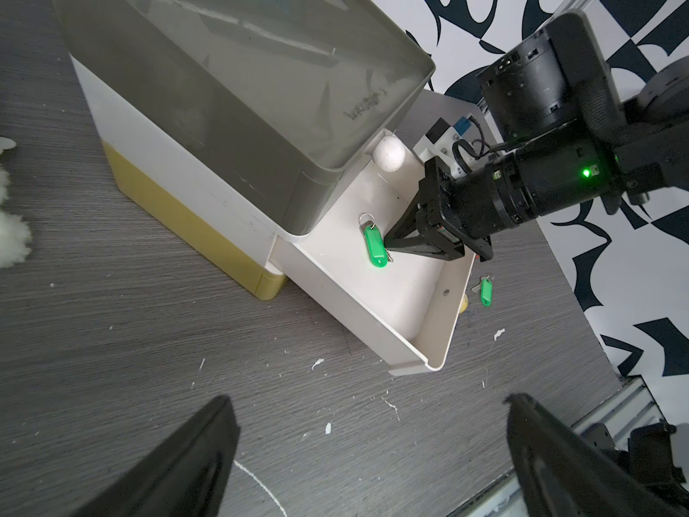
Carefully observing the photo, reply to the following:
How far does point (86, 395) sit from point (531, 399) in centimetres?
31.4

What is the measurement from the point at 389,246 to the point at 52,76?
0.413 meters

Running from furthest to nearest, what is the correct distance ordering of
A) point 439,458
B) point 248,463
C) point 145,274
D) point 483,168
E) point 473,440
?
point 473,440 > point 439,458 > point 145,274 > point 248,463 > point 483,168

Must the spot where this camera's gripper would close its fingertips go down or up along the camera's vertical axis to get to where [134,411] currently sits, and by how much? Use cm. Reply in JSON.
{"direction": "down", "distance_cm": 7.0}

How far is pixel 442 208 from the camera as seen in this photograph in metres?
0.235

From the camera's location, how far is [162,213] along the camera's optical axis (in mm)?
296

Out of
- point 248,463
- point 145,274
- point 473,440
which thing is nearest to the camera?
point 248,463

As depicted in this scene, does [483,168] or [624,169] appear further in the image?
[483,168]

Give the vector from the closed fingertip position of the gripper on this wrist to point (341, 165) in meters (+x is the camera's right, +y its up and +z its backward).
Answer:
(-0.009, 0.098, -0.071)

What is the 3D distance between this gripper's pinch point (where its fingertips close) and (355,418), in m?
0.253

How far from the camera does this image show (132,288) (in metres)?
0.290

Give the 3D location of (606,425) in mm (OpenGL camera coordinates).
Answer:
(453, -271, -472)

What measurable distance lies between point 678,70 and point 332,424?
38.1 cm

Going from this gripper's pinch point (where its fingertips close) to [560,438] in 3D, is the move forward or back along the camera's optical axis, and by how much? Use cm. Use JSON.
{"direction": "back", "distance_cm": 2.8}

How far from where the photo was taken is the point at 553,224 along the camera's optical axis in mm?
693

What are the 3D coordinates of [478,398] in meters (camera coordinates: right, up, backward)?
(0.188, -0.182, -0.395)

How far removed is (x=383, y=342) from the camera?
0.850 feet

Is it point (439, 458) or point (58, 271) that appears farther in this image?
point (439, 458)

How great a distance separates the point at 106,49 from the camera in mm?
177

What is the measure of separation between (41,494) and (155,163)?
0.230 m

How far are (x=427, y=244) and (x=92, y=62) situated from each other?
26.8cm

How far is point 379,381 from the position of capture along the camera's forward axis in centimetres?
34.9

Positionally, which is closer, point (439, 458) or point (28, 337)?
point (28, 337)

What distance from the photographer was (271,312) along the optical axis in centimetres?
33.1

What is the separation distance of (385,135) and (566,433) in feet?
0.708

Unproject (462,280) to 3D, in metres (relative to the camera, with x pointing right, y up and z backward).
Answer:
(0.131, -0.022, -0.310)

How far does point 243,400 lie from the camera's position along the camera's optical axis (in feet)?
0.945
